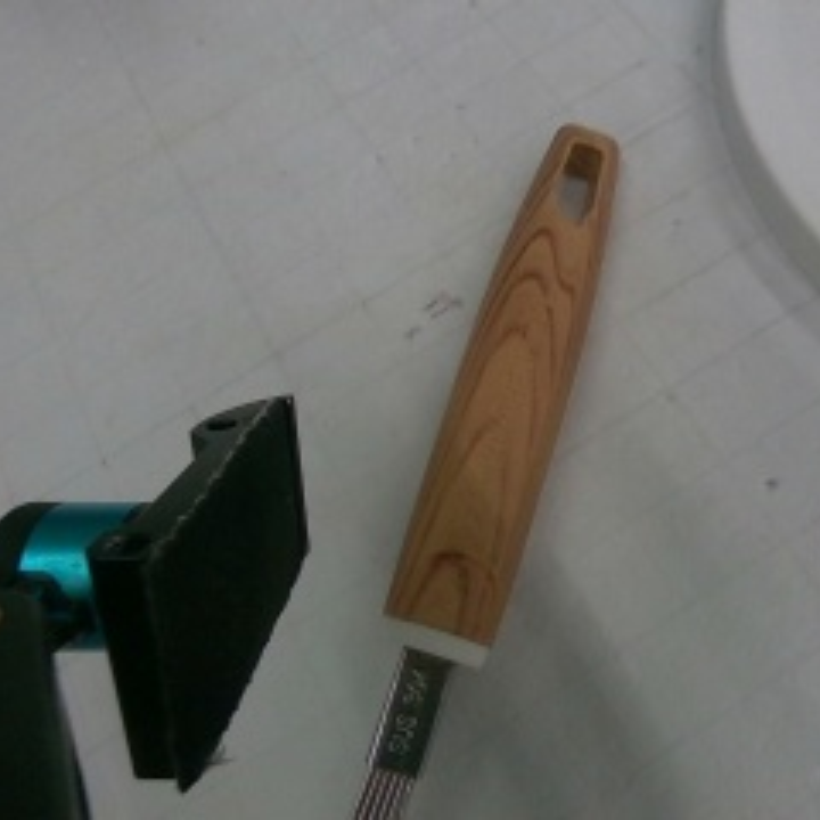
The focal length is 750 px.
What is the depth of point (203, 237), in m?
0.191
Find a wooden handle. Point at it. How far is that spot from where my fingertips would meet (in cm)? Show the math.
Where the fingertips would meet: at (549, 452), depth ≈ 11.2 cm
Wooden handle: at (469, 527), depth ≈ 13.7 cm
Ahead = object depth - fingertip depth = 13.7 - 11.2 = 2.5 cm
Right of the fingertips ≈ -1.3 cm
Down from the fingertips ≈ 1.5 cm
Total distance = √(ahead² + right² + down²) = √(2.5² + (-1.3)² + 1.5²) = 3.2 cm
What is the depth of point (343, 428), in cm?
16.6
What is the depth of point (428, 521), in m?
0.137
